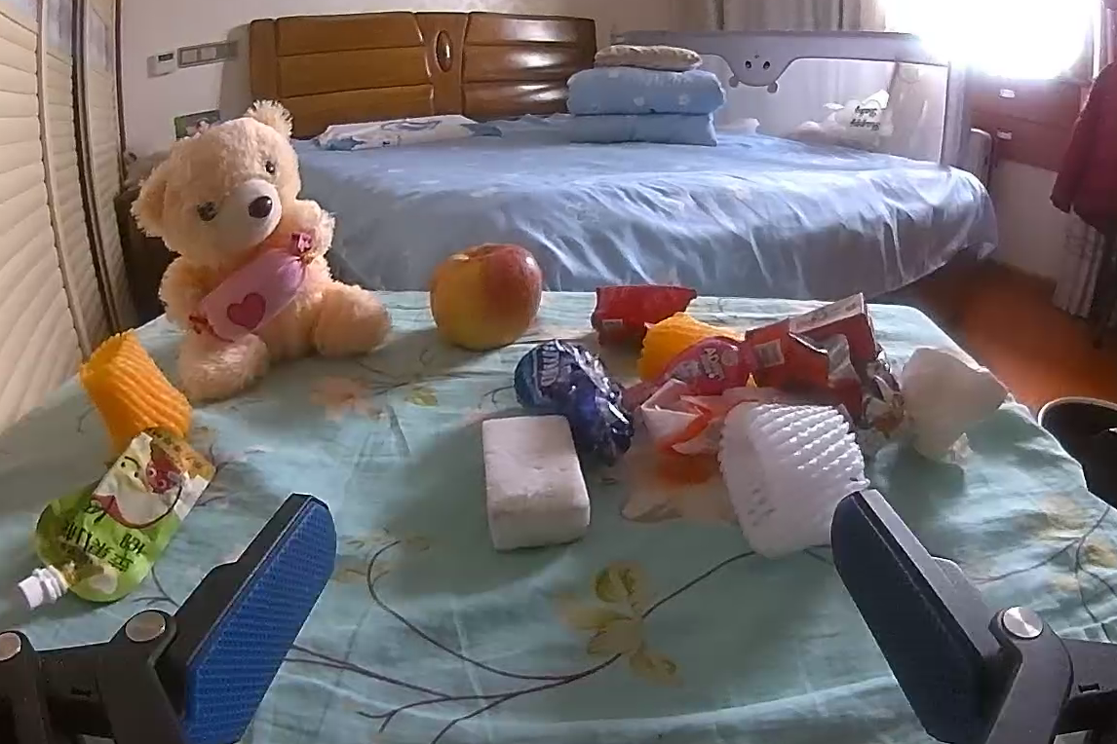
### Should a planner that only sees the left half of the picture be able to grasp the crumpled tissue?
No.

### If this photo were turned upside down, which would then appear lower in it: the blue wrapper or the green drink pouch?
The blue wrapper.

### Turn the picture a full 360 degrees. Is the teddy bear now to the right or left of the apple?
Left.

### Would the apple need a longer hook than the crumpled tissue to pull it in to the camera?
Yes.

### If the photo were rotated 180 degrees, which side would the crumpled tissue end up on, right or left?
Left.

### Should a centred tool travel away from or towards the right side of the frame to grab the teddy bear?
Away from.

